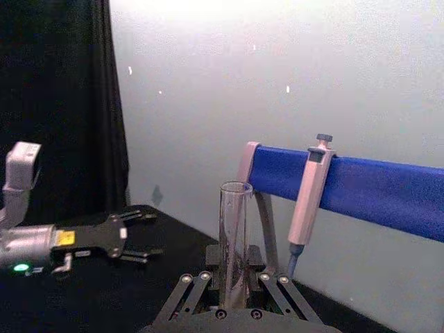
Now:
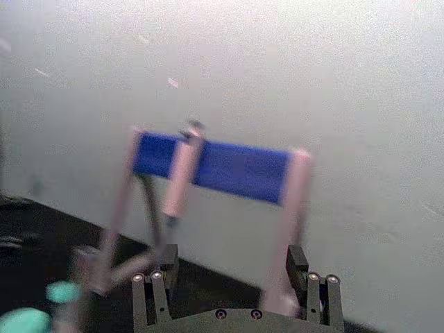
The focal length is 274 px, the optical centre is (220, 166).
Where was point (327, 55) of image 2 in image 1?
out of view
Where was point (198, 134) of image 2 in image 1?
[328, 150]
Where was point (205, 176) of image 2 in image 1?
[335, 199]
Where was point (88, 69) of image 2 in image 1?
[202, 86]
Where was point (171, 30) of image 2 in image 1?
[286, 38]
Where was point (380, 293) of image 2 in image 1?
out of view
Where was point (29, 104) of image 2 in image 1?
[151, 122]
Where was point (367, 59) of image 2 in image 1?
out of view
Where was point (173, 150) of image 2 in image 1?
[293, 168]
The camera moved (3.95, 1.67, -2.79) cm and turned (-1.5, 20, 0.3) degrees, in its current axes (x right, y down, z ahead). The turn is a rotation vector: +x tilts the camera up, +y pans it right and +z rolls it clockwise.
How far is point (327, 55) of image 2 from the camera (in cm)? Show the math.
Same point in image 1: out of view, so can't triangulate
Depth by eye ~ 41.2 cm
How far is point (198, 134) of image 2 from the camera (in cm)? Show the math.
Same point in image 1: (328, 150)
Lens distortion: small
Without the rotation = (328, 150) rotated by (1.5, -20, -0.3) degrees = (227, 144)
Parallax in x = 227 - 198 = 29 px
Pixels from centre = 227 - 220 = 7 px
Depth = (focal length * move right - pixels from centre * move ahead) / parallax = (274 * 3.95 - 7 * (-2.79)) / 29 = (1082.3 - (-19.53)) / 29 = 1101.83 / 29 = 38.0 cm
